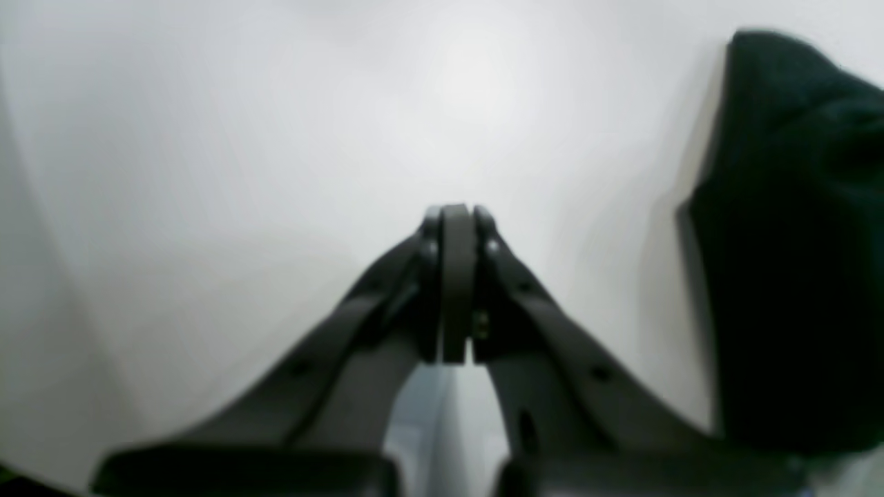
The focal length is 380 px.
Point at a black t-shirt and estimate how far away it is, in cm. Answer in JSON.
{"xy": [794, 241], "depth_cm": 12.2}
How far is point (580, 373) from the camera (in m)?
0.062
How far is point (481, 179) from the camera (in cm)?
14.1
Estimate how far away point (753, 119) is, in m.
0.135
